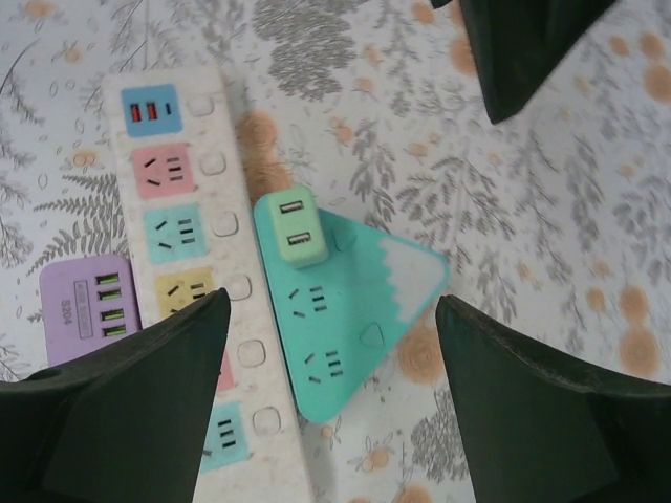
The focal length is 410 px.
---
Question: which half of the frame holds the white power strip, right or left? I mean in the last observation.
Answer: left

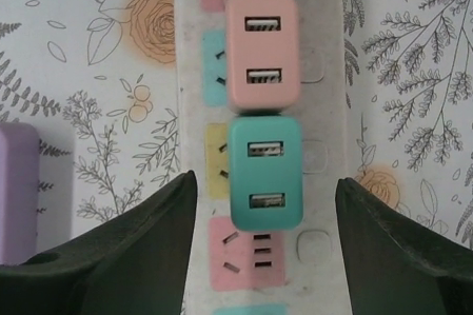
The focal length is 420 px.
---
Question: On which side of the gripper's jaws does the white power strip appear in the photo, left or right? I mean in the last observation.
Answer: right

